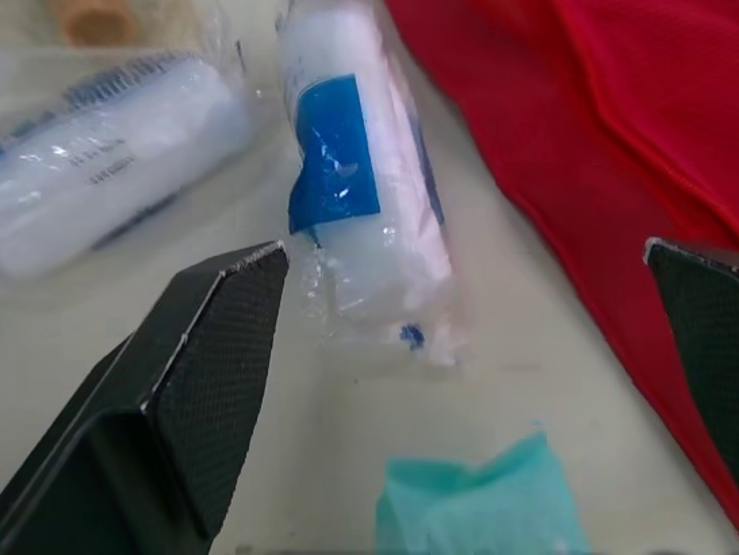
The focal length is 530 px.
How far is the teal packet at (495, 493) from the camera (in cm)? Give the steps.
Actual span ≈ 3.9 cm
Opposite edges: (382, 493), (571, 493)
Span in the image = 571 - 382 = 189 px
Distance = focal length × actual span / span in the image = 530 × 3.9 / 189 = 10.9 cm
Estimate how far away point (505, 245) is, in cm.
16.0
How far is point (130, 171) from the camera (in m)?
0.128
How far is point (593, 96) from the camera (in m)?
0.175
